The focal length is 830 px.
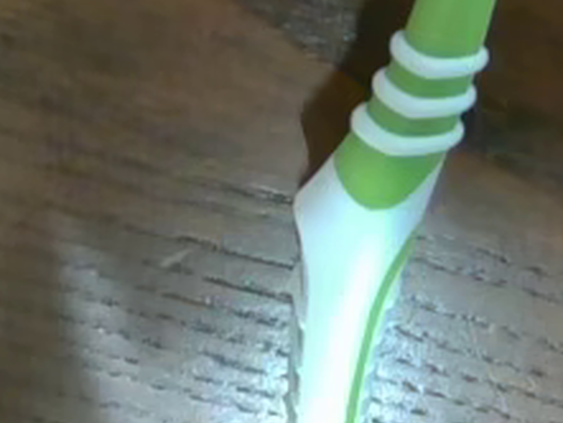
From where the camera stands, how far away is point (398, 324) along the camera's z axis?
0.289 feet

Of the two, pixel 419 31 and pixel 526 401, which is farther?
pixel 526 401

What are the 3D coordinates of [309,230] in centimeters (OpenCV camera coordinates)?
(0.3, 0.2, 7.9)

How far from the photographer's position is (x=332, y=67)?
7.6cm

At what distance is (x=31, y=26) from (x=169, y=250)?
0.025 metres

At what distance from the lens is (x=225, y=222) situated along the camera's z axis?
84 millimetres

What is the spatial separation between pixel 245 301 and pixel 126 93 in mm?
25

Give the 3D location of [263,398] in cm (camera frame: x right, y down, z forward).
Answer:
(-0.2, 2.1, 9.4)

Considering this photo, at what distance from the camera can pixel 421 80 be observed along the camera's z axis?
68mm

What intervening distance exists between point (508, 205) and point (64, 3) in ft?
0.150

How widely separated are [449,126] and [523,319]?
0.028 meters

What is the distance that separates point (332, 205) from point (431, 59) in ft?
0.054

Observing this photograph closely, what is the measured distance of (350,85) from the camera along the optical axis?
0.077 meters

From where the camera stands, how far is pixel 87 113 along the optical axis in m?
0.080

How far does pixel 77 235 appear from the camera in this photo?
0.284 ft

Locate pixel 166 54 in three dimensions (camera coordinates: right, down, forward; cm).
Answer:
(-1.0, -1.4, 7.7)

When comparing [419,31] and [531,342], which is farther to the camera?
[531,342]

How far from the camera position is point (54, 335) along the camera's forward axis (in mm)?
93

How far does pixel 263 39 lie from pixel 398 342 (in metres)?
0.036

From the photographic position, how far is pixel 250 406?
95 millimetres
